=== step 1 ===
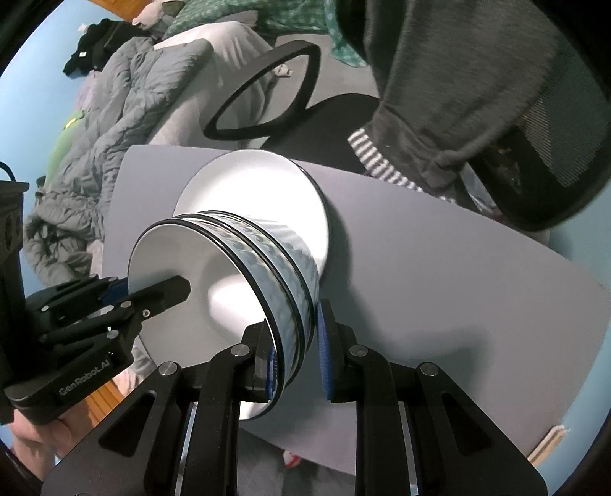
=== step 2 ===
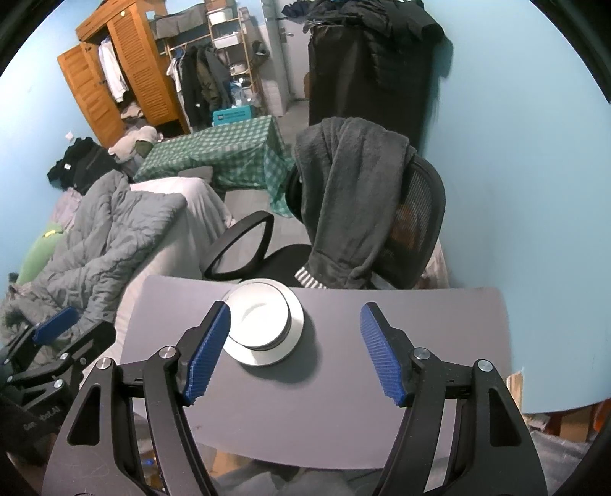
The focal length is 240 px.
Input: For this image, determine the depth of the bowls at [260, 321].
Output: 353 mm or so.
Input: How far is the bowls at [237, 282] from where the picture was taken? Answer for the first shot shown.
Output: Approximately 154 mm.
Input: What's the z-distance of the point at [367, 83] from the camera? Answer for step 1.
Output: Its depth is about 823 mm.
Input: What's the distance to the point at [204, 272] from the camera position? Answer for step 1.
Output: Looks like 147 mm.
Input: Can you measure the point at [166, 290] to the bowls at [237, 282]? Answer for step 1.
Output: Looks like 48 mm.
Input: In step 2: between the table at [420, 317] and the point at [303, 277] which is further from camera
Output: The point at [303, 277] is further.
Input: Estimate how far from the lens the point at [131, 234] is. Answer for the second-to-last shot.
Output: It's 338 mm away.
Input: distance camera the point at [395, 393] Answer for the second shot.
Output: About 69 mm from the camera.
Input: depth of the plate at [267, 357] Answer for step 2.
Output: Somewhere near 373 mm.
